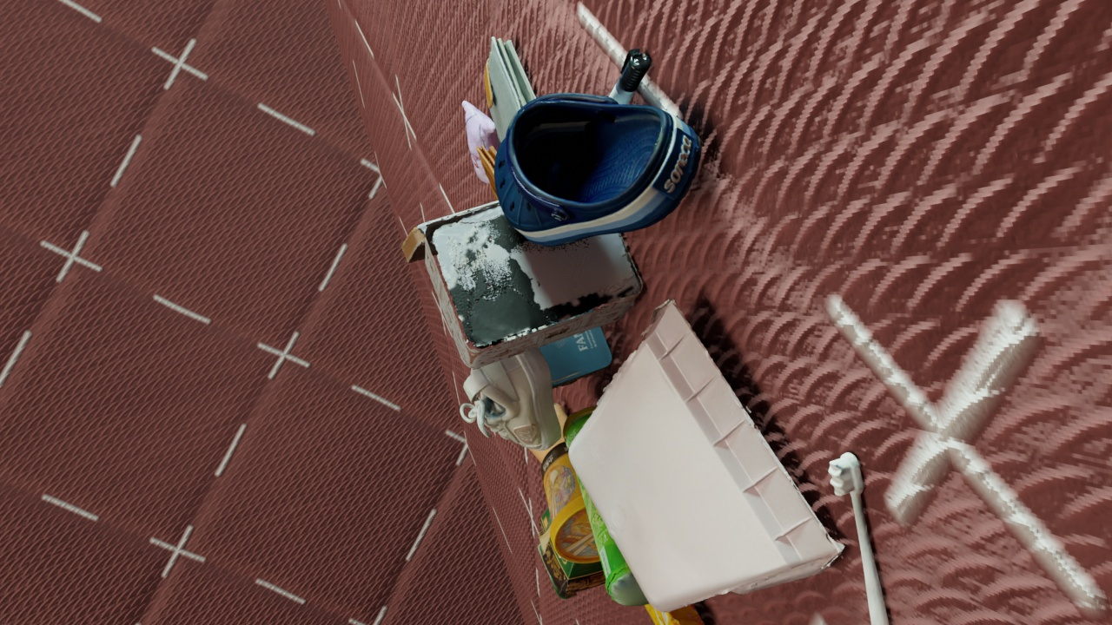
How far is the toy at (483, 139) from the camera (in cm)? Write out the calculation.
Opposite edges: (471, 103), (484, 183)
Actual span across the line of sight ≈ 10.7 cm
Span in the image = √((484 - 471)² + (183 - 103)²) = 81 px
Focal length ≈ 800 px
Distance from the camera = focal length · actual span / span in the image = 800 · 10.7 / 81 = 105.7 cm
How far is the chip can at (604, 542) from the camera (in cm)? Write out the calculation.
Opposite edges: (576, 411), (629, 605)
Actual span across the line of sight ≈ 21.4 cm
Span in the image = √((629 - 576)² + (605 - 411)²) = 201 px
Distance from the camera = focal length · actual span / span in the image = 800 · 21.4 / 201 = 85.2 cm
